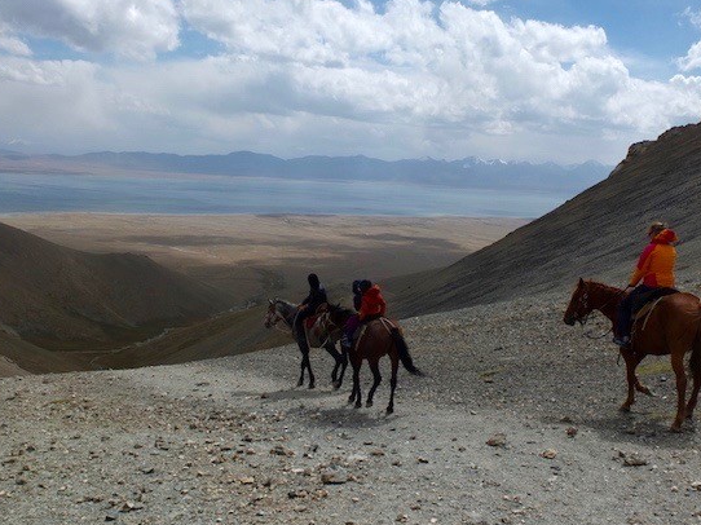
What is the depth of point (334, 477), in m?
8.715
